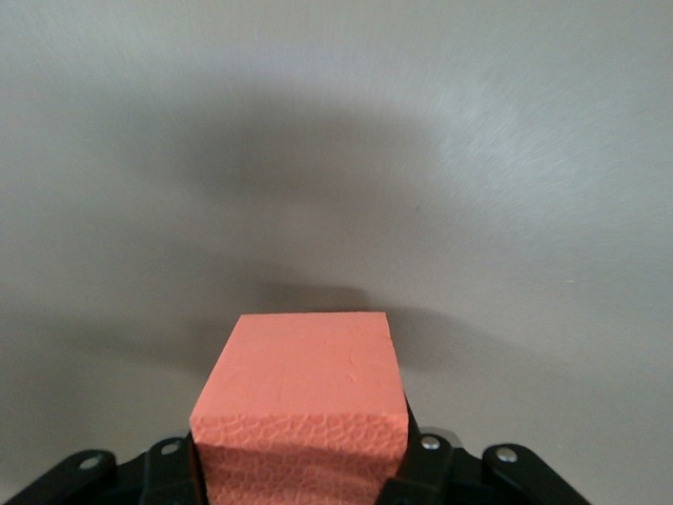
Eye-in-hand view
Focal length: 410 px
Question: Is the point at <151, 366> more distant from the camera than 0.12 m? Answer yes or no.
Answer: Yes.

Question: Between the point at <228, 221> and the point at <602, 257>, what's the distance?
Answer: 0.171 m.

Question: For this image, determine the depth of the point at <472, 424>.
Answer: 0.209 m.

Question: Which is more close to camera, the point at <82, 259> or the point at <445, 16>?
Answer: The point at <445, 16>.

Question: Not the pixel distance, the real one: how far is the point at <151, 366> from the point at <56, 205>?
Answer: 0.095 m.

